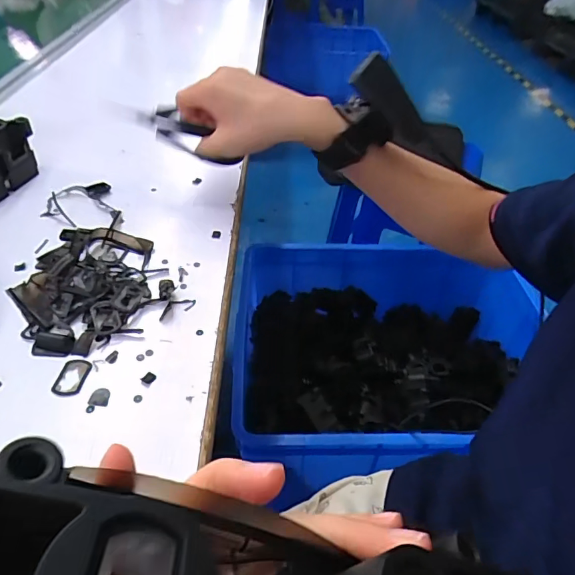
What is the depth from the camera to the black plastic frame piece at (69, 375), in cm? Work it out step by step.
Edge pixels: (82, 359), (61, 396)
Real size across the view ≈ 2.5 cm
Apparent size = √((82 - 61)² + (396 - 359)²) = 43 px
Focal length ≈ 450 px
Depth = focal length · real size / apparent size = 450 · 2.5 / 43 = 26.2 cm
